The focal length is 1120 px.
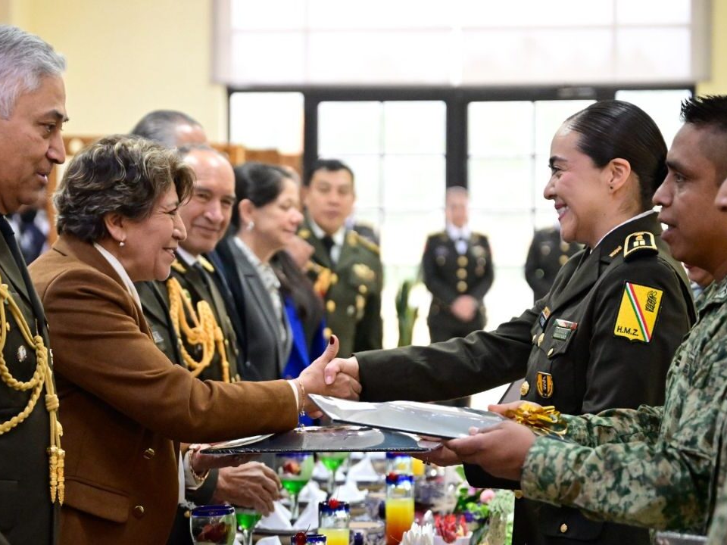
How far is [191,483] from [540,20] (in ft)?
26.3

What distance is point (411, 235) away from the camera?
10388 mm

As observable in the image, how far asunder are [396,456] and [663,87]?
6.84 meters

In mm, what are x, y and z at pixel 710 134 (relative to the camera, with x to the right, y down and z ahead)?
(643, -256, 2080)

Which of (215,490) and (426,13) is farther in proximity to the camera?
(426,13)

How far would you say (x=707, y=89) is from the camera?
32.0ft

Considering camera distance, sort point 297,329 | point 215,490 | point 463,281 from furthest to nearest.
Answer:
point 463,281, point 297,329, point 215,490

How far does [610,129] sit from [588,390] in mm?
611

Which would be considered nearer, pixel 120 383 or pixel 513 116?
pixel 120 383

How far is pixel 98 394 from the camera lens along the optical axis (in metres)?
2.23

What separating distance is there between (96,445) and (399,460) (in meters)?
1.71

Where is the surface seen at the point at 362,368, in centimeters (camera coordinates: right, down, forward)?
(0, 24, 285)

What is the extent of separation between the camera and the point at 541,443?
188cm

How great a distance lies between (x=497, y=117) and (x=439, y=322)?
2.20 meters

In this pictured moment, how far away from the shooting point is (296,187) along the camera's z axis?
4.99 metres

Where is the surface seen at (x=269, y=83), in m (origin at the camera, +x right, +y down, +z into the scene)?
(-0.85, -1.71, 10.11)

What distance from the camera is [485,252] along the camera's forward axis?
932cm

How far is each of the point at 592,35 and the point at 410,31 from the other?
1.62m

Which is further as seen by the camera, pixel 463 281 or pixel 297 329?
pixel 463 281

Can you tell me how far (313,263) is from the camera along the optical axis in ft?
23.5

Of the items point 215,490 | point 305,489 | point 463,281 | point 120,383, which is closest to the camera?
point 120,383

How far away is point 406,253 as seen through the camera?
1039 cm

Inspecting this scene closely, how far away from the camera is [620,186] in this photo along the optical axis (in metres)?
2.55
